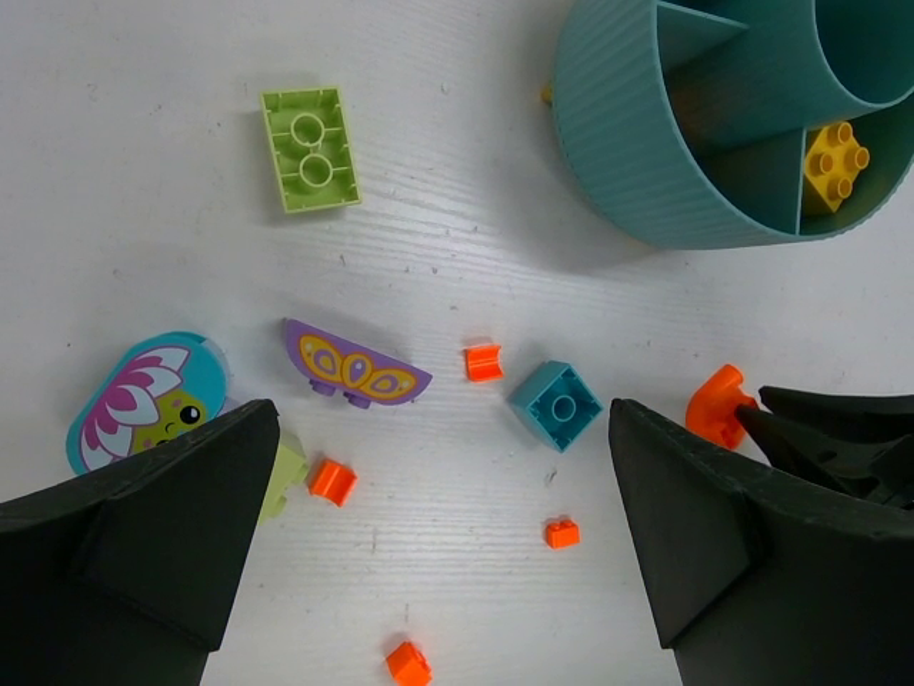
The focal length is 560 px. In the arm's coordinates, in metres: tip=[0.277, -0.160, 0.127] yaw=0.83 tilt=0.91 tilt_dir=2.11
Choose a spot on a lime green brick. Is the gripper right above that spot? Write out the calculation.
Lime green brick: pixel (306, 122)
Where the gripper would land: (374, 383)
Error right in the image ≈ -0.026 m
Error up in the image ≈ 0.107 m
Image right, in the arm's axes = (cos(yaw), sin(yaw)) = (cos(0.83), sin(0.83)) = (0.675, 0.738)
Image up, in the arm's axes = (-sin(yaw), cos(yaw)) = (-0.738, 0.675)
Move = error right · image right + error up · image up = -0.026 · (0.675, 0.738) + 0.107 · (-0.738, 0.675) = (-0.097, 0.053) m
Goal = tip + move = (0.277, -0.160) + (-0.097, 0.053) = (0.180, -0.107) m
Length of the move = √((-0.097)² + 0.053²) = 0.111 m
Lined up (within 0.02 m)? 0.111 ≥ 0.02, so no
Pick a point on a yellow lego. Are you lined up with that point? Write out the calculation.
Yellow lego: pixel (836, 157)
Where the gripper would land: (374, 383)
Error right in the image ≈ 0.194 m
Error up in the image ≈ 0.096 m
Image right, in the arm's axes = (cos(yaw), sin(yaw)) = (cos(0.83), sin(0.83)) = (0.675, 0.738)
Image up, in the arm's axes = (-sin(yaw), cos(yaw)) = (-0.738, 0.675)
Move = error right · image right + error up · image up = 0.194 · (0.675, 0.738) + 0.096 · (-0.738, 0.675) = (0.060, 0.208) m
Goal = tip + move = (0.277, -0.160) + (0.060, 0.208) = (0.337, 0.048) m
Length of the move = √(0.060² + 0.208²) = 0.216 m
Lined up (within 0.02 m)? 0.216 ≥ 0.02, so no
